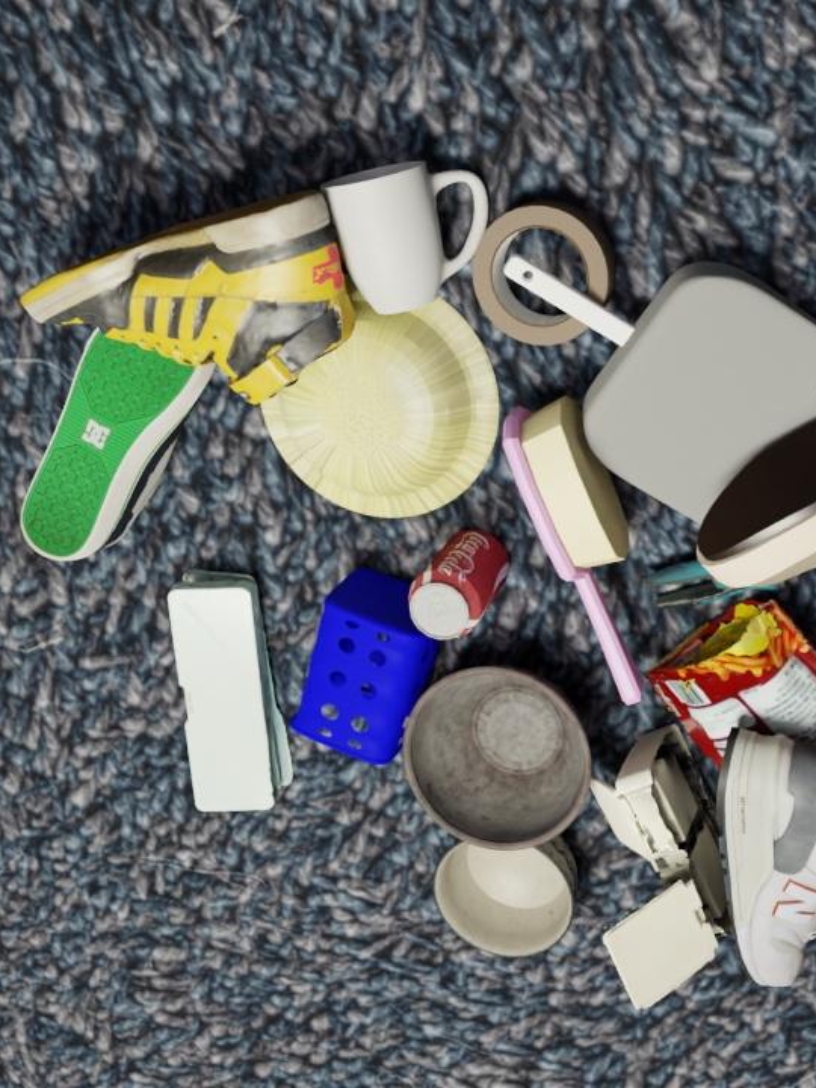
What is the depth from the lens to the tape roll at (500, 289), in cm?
94.1
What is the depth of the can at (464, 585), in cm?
100.5
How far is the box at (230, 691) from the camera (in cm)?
111.0
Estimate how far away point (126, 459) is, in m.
0.99
